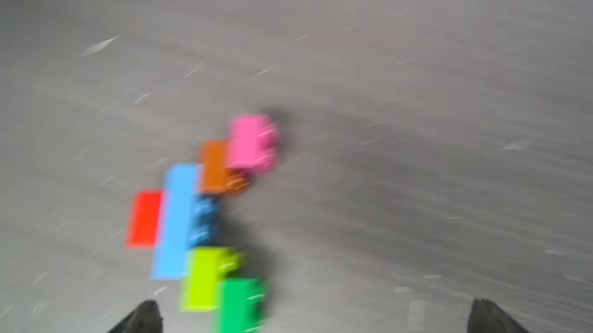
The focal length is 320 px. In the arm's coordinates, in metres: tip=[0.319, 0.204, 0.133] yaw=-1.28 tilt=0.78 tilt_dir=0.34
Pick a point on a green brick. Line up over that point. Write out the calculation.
Green brick: at (237, 310)
Going straight down, the gripper lands at: (337, 278)
Offset right in the picture ≈ -0.055 m
Offset up in the picture ≈ -0.014 m
Picture right, in the arm's axes = (cos(yaw), sin(yaw)) = (cos(-1.28), sin(-1.28)) = (0.287, -0.958)
Picture up, in the arm's axes = (-sin(yaw), cos(yaw)) = (0.958, 0.287)
Move = offset right × picture right + offset up × picture up = -0.055 × (0.287, -0.958) + (-0.014) × (0.958, 0.287) = (-0.029, 0.049) m
Target = tip + move = (0.319, 0.204) + (-0.029, 0.049) = (0.290, 0.253) m
Length of the move = √((-0.029)² + 0.049²) = 0.057 m
Lined up before the move (within 0.02 m)? 0.057 ≥ 0.02, so no
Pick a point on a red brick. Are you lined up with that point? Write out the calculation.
Red brick: at (145, 217)
Going straight down, the gripper lands at: (337, 278)
Offset right in the picture ≈ -0.119 m
Offset up in the picture ≈ 0.034 m
Picture right, in the arm's axes = (cos(yaw), sin(yaw)) = (cos(-1.28), sin(-1.28)) = (0.287, -0.958)
Picture up, in the arm's axes = (-sin(yaw), cos(yaw)) = (0.958, 0.287)
Move = offset right × picture right + offset up × picture up = -0.119 × (0.287, -0.958) + 0.034 × (0.958, 0.287) = (-0.002, 0.124) m
Target = tip + move = (0.319, 0.204) + (-0.002, 0.124) = (0.317, 0.328) m
Length of the move = √((-0.002)² + 0.124²) = 0.124 m
Lined up (within 0.02 m)? 0.124 ≥ 0.02, so no
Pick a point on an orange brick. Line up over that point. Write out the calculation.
Orange brick: at (216, 166)
Going straight down, the gripper lands at: (337, 278)
Offset right in the picture ≈ -0.076 m
Offset up in the picture ≈ 0.063 m
Picture right, in the arm's axes = (cos(yaw), sin(yaw)) = (cos(-1.28), sin(-1.28)) = (0.287, -0.958)
Picture up, in the arm's axes = (-sin(yaw), cos(yaw)) = (0.958, 0.287)
Move = offset right × picture right + offset up × picture up = -0.076 × (0.287, -0.958) + 0.063 × (0.958, 0.287) = (0.039, 0.091) m
Target = tip + move = (0.319, 0.204) + (0.039, 0.091) = (0.358, 0.295) m
Length of the move = √(0.039² + 0.091²) = 0.099 m
Lined up before the move (within 0.02 m)? 0.099 ≥ 0.02, so no
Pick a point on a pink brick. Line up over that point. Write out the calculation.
Pink brick: at (253, 144)
Going straight down, the gripper lands at: (337, 278)
Offset right in the picture ≈ -0.052 m
Offset up in the picture ≈ 0.076 m
Picture right, in the arm's axes = (cos(yaw), sin(yaw)) = (cos(-1.28), sin(-1.28)) = (0.287, -0.958)
Picture up, in the arm's axes = (-sin(yaw), cos(yaw)) = (0.958, 0.287)
Move = offset right × picture right + offset up × picture up = -0.052 × (0.287, -0.958) + 0.076 × (0.958, 0.287) = (0.058, 0.072) m
Target = tip + move = (0.319, 0.204) + (0.058, 0.072) = (0.377, 0.276) m
Length of the move = √(0.058² + 0.072²) = 0.092 m
Lined up before the move (within 0.02 m)? 0.092 ≥ 0.02, so no
